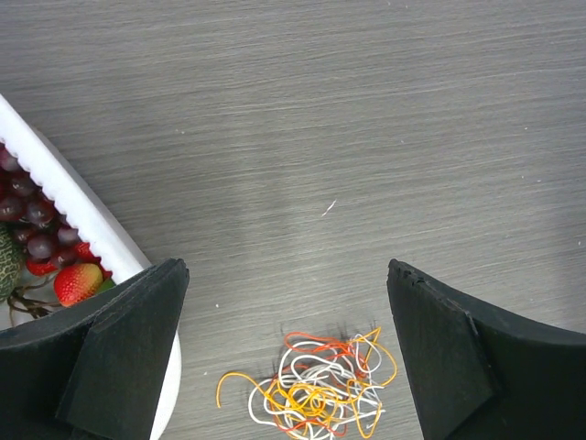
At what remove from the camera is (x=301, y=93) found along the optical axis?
392 millimetres

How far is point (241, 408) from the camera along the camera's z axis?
38.4 cm

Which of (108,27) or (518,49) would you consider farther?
(518,49)

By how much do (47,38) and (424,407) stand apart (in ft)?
1.507

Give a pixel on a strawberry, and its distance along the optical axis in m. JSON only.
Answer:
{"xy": [78, 282], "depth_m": 0.295}

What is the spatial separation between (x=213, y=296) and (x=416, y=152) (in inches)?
10.79

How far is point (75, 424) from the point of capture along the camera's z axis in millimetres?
74

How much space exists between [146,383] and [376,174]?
0.339 meters

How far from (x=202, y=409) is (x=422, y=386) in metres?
0.335

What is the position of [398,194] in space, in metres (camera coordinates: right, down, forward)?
(0.118, -0.030, 0.403)

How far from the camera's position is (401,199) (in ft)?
1.324

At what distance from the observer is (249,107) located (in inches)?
15.19

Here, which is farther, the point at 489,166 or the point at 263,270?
the point at 489,166

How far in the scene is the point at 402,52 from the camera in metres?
0.404

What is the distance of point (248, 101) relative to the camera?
38.6cm

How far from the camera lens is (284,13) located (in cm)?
39.0

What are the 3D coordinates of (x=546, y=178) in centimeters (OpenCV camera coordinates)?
(30.0, -5.2, 42.3)

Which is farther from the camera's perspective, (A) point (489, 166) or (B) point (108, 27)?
(A) point (489, 166)
